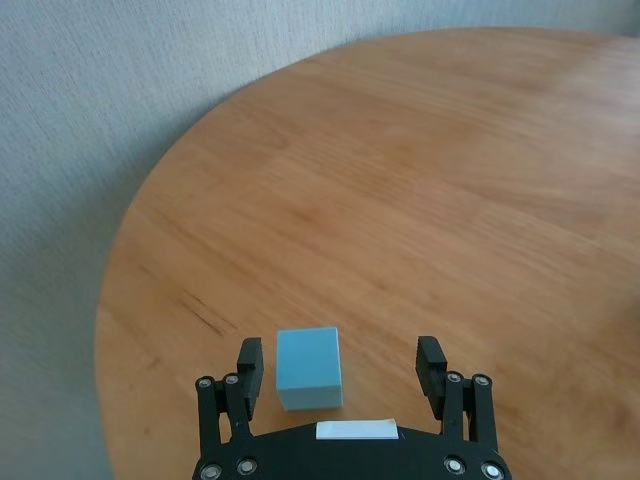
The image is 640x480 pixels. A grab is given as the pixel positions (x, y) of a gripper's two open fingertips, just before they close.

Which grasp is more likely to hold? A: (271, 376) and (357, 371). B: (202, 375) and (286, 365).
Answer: A

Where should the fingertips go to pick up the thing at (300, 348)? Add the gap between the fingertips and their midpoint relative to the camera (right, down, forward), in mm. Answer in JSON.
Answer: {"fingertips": [[264, 379], [364, 374]], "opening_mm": 52, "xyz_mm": [-1, 69, 203]}

